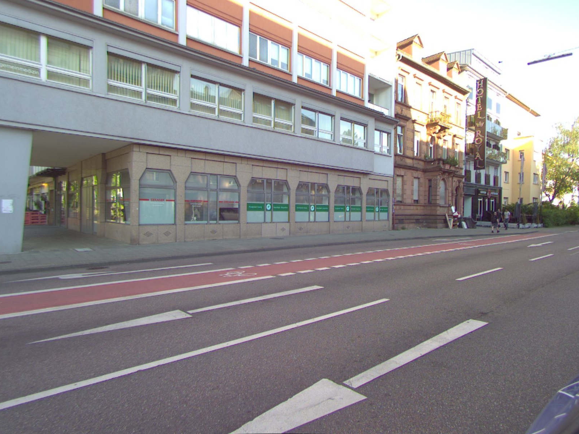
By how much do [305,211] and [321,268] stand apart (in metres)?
11.5

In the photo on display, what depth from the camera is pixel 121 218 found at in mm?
17049

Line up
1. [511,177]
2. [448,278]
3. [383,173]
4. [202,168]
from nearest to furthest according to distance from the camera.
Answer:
[448,278] < [202,168] < [383,173] < [511,177]

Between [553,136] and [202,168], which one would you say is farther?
[553,136]

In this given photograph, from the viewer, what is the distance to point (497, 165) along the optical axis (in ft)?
140

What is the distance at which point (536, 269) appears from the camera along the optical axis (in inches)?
385

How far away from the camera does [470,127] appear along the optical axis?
36.4 m

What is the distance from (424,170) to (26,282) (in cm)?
2894

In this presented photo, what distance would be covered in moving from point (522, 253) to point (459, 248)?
7.20 ft

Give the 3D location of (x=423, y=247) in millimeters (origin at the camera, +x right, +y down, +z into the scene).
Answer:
(5952, 1288, 16072)

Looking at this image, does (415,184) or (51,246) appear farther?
(415,184)

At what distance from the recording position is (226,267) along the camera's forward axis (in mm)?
9956

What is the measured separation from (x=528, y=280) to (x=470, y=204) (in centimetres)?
3277

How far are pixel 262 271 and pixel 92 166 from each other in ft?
44.3

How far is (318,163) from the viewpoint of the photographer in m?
21.2

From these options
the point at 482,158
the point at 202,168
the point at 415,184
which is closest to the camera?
the point at 202,168

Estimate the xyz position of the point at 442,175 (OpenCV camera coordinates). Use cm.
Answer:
(1278, -331, 3043)

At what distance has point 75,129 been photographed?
12.6 meters

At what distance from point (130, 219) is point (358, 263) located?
9344 millimetres

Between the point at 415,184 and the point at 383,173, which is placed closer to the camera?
the point at 383,173

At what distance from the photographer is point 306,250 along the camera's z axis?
14.6m

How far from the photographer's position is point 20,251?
38.5 ft

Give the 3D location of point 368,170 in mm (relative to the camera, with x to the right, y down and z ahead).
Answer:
(5363, -3044, 24677)
